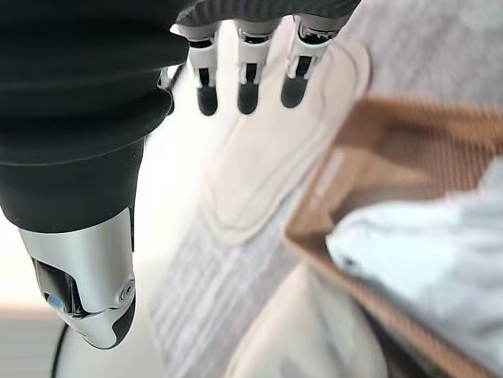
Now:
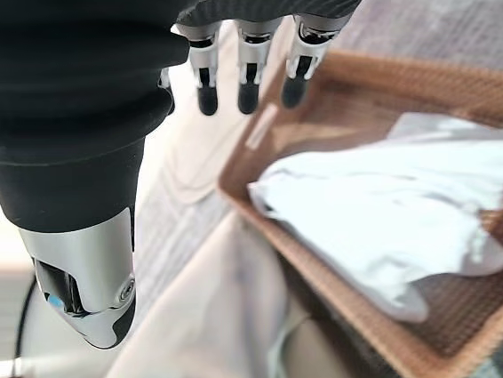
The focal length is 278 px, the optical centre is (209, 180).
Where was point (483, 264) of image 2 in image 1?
out of view
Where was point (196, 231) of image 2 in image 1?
[244, 275]
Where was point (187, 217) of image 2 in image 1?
[232, 259]
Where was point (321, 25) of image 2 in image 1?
on the gripper
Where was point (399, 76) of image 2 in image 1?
[488, 122]
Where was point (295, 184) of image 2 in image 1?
[384, 239]
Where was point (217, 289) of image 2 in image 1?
[308, 360]
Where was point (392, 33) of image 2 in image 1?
[450, 69]
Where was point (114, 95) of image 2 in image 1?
on the gripper
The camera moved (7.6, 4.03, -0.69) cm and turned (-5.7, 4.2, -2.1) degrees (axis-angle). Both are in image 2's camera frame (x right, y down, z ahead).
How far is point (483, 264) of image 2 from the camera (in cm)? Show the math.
In image 1: out of view, so can't triangulate
Depth: about 28.4 cm
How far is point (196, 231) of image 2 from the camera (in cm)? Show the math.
In image 1: (244, 275)
Lens distortion: small
With the camera's turn undone = (244, 275) rotated by (5.7, -4.2, 2.1) degrees = (220, 245)
Shift in x = 220 - 196 = 24 px
Pixels from centre = 220 - 209 = 11 px
Depth = (focal length * move right - pixels from centre * move ahead) / shift = (278 * 7.6 - 11 * (-0.69)) / 24 = (2112.8 - (-7.59)) / 24 = 2120.39 / 24 = 88.3 cm
